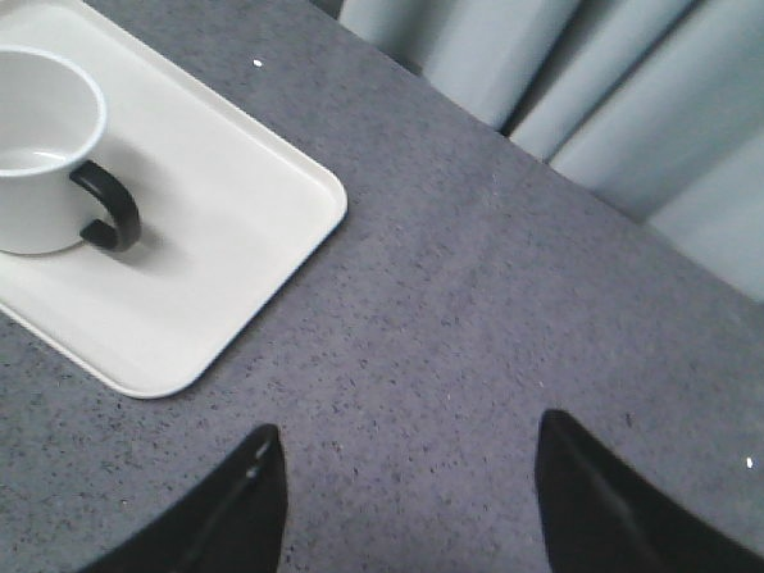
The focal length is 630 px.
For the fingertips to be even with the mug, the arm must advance 30.4 centimetres.
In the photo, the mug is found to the left of the gripper.
